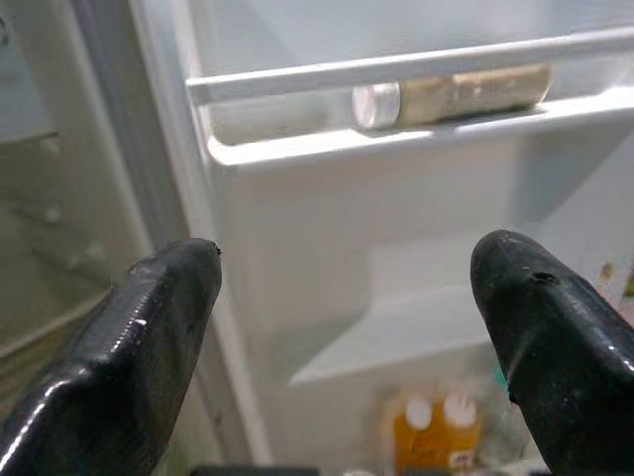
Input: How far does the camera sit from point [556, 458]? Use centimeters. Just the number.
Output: 6.9
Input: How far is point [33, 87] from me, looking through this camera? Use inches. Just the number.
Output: 12.6
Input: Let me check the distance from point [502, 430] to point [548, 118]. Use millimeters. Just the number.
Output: 405
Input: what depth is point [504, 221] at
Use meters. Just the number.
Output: 0.376
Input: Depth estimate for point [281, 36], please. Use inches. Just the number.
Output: 10.4
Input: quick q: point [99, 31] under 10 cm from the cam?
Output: no
